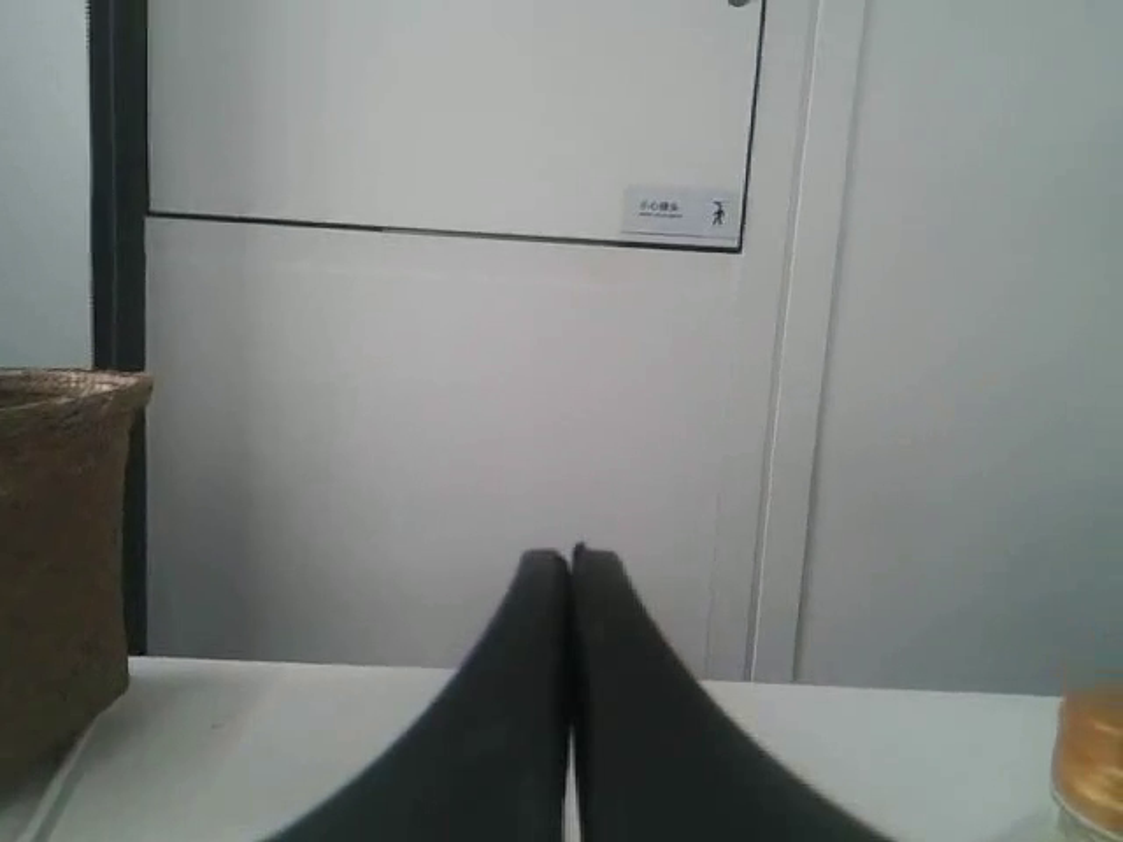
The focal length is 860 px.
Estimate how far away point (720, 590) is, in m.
1.190
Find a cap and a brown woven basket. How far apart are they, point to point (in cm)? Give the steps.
Cap: pixel (1095, 760), depth ~ 41.5 cm
Brown woven basket: pixel (51, 560), depth ~ 54.1 cm
Gap in the image plane ~ 57.5 cm
Depth gap = 54.1 - 41.5 = 12.6 cm
Total distance = sqrt(gap in the image plane**2 + depth gap**2) = sqrt(57.5**2 + 12.6**2) = 58.9 cm
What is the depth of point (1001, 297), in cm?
113.1
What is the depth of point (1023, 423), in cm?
114.8
